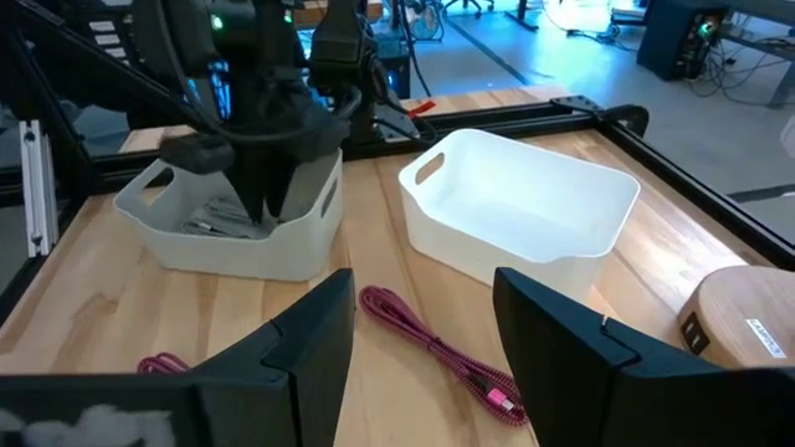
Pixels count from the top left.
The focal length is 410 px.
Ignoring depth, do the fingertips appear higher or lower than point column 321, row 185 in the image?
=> lower
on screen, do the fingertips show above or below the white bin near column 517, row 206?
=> below
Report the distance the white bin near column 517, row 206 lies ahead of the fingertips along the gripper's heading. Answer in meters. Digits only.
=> 0.338
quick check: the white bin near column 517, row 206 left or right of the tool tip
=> right
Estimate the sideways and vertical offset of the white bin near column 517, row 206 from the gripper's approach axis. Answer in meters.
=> 0.127 right, 0.090 down
